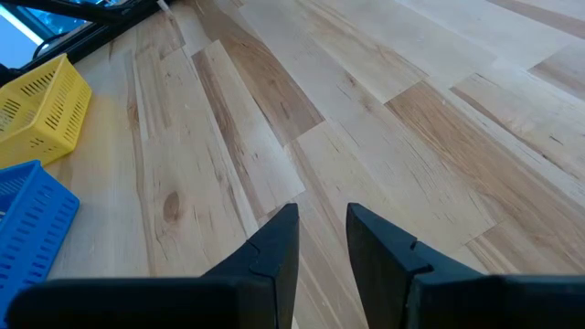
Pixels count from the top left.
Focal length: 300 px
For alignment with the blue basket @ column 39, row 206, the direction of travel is left.
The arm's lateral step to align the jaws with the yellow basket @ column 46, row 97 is 311 mm left.
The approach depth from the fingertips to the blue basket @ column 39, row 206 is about 138 mm.
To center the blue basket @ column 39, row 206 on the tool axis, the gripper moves 242 mm left and 72 mm down.
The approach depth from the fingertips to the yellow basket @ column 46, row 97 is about 261 mm.
